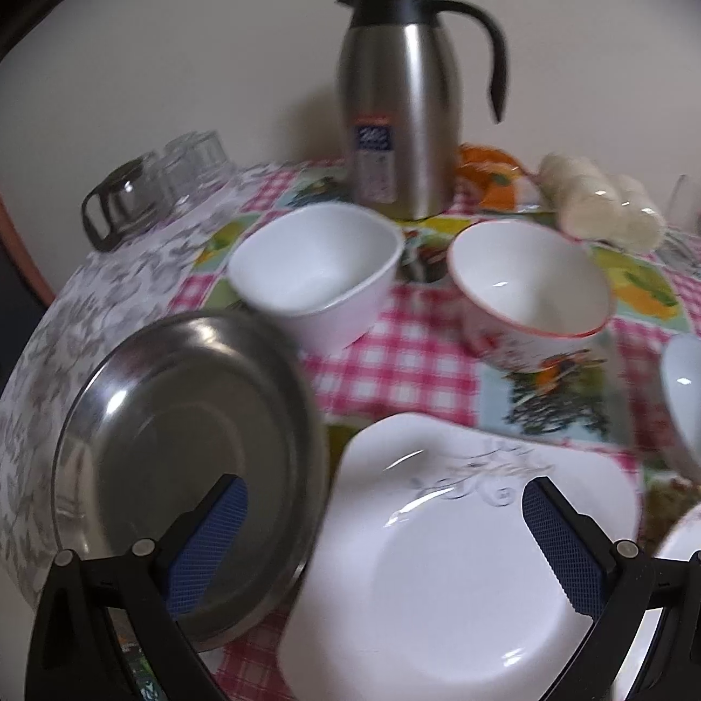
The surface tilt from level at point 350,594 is 41°.
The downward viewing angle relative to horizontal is 53°.
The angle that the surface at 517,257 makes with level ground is 75°.
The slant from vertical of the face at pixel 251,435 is 89°.
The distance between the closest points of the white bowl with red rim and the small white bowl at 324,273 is 1 inch.
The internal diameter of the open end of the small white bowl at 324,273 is 4 inches.
